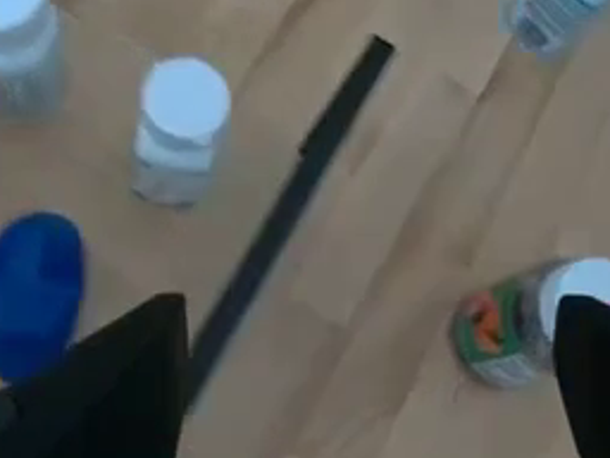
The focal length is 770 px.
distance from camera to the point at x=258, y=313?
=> 45.6 centimetres.
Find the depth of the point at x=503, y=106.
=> 53.4 centimetres.
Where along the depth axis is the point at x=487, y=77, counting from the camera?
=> 53.7 centimetres.
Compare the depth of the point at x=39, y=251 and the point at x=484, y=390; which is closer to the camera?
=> The point at x=39, y=251.
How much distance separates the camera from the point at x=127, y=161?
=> 41.5 centimetres.
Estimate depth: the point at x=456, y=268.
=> 49.4 centimetres.
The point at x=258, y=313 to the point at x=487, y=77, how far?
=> 23.4 centimetres.
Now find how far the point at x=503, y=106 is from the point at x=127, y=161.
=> 26.7 centimetres.
